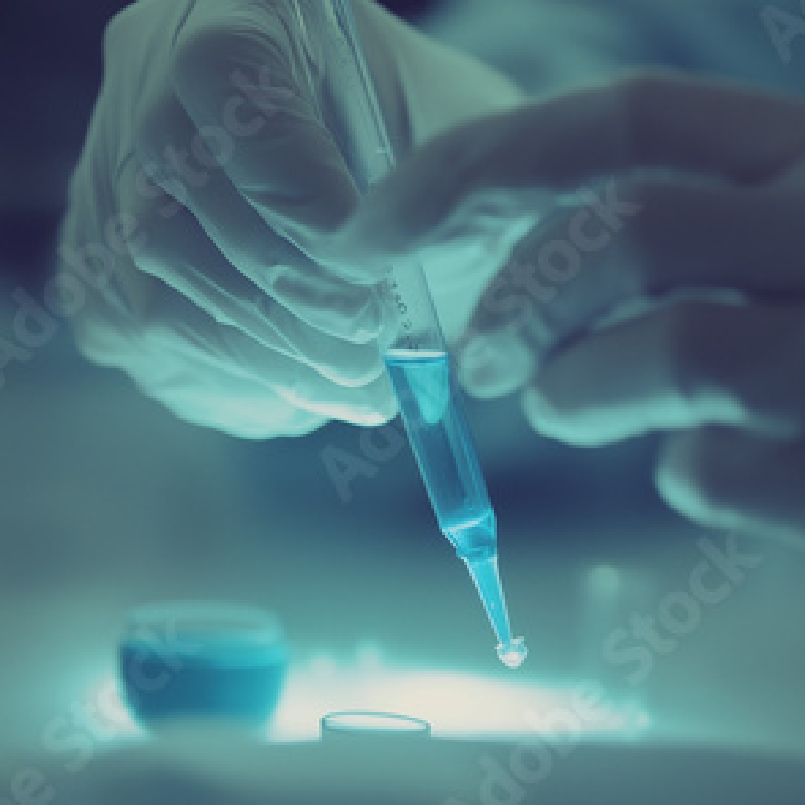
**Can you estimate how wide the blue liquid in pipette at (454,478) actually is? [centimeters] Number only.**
1.1

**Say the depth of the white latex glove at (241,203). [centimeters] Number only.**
41.1

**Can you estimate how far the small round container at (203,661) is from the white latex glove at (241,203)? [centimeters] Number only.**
9.7

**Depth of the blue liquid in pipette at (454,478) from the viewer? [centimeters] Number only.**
37.8

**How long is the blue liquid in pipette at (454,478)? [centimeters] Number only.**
6.2

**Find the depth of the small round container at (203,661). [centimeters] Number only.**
42.1

